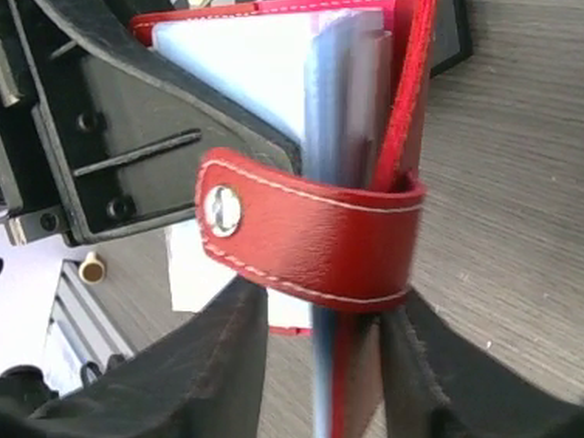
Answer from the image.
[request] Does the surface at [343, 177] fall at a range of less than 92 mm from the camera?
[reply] No.
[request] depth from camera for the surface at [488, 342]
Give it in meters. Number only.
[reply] 0.293
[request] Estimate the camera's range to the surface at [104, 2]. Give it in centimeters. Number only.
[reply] 22.9
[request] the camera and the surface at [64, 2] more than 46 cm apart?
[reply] No.
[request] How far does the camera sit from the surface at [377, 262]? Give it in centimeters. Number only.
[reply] 11.3
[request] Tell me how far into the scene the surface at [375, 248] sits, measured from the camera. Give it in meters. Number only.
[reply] 0.112
